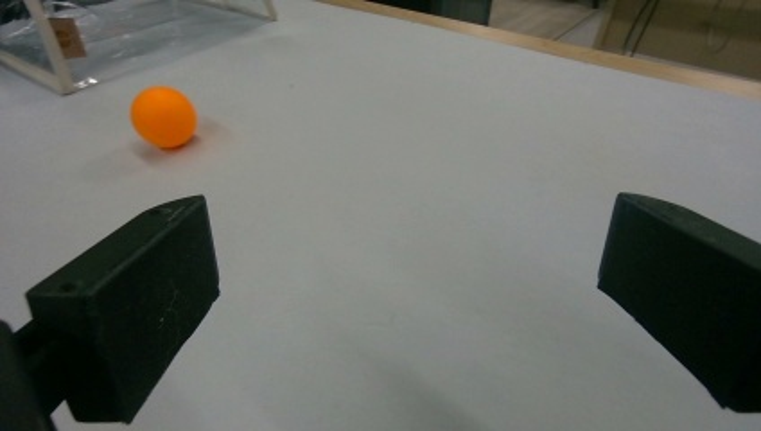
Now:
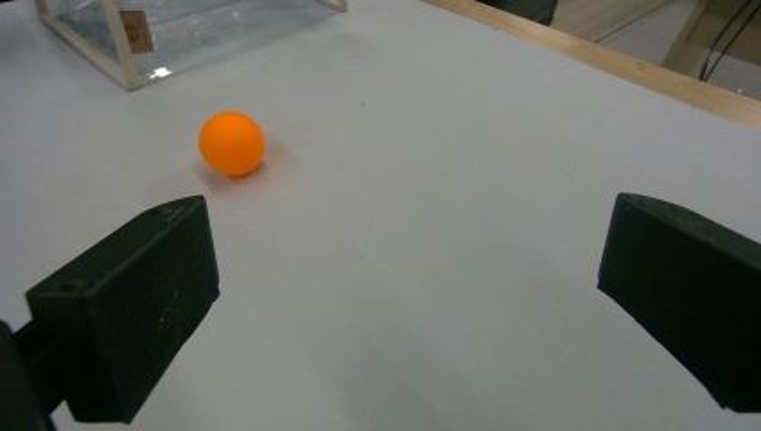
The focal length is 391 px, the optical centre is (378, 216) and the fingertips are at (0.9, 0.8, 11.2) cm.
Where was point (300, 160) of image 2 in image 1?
[235, 135]
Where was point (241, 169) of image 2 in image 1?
[173, 140]
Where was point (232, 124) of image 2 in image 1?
[162, 97]
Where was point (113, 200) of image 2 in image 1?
[48, 180]
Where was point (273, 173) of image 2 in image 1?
[208, 145]
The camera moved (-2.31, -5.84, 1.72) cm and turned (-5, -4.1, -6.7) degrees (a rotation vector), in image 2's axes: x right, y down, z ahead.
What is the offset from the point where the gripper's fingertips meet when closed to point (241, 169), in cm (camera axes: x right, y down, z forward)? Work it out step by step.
Same point in image 1: (173, 140)
Lens distortion: small
With the camera's turn undone = (173, 140) rotated by (5, 4.1, 6.7) degrees = (215, 85)
Parallax in y = 85 - 169 = -84 px
Pixels from centre = 85 - 216 = -131 px
Depth = (focal length * move down - pixels from centre * move ahead) / parallax = (391 * (-5.84) - (-131) * 1.72) / (-84) = (-2283.44 - (-225.32)) / (-84) = -2058.12 / (-84) = 24.5 cm
Right of the camera = (x - centre x) * depth / focal length = (241 - 378) * 24.5 / 391 = -8.6 cm
Down from the camera = (y - centre y) * depth / focal length = (169 - 216) * 24.5 / 391 = -2.9 cm
From the fingertips = (right, down, depth) - fingertips = (-8.6, -2.9, 24.5) - (0.9, 0.8, 11.2) = (-9.5, -3.7, 13.3) cm
Is that point where the fingertips would close? no
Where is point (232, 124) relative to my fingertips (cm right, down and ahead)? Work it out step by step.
Same point in image 1: (162, 97)
Lens distortion: small
With the camera's turn undone = (162, 97) rotated by (5, 4.1, 6.7) degrees = (208, 41)
Parallax in y = 41 - 124 = -83 px
Pixels from centre = 41 - 216 = -175 px
Depth = (focal length * move down - pixels from centre * move ahead) / parallax = (391 * (-5.84) - (-175) * 1.72) / (-83) = (-2283.44 - (-301)) / (-83) = -1982.44 / (-83) = 23.9 cm
Right of the camera = (x - centre x) * depth / focal length = (232 - 378) * 23.9 / 391 = -8.9 cm
Down from the camera = (y - centre y) * depth / focal length = (124 - 216) * 23.9 / 391 = -5.6 cm
From the fingertips = (right, down, depth) - fingertips = (-8.9, -5.6, 23.9) - (0.9, 0.8, 11.2) = (-9.8, -6.4, 12.7) cm
Is that point where the fingertips would close? no
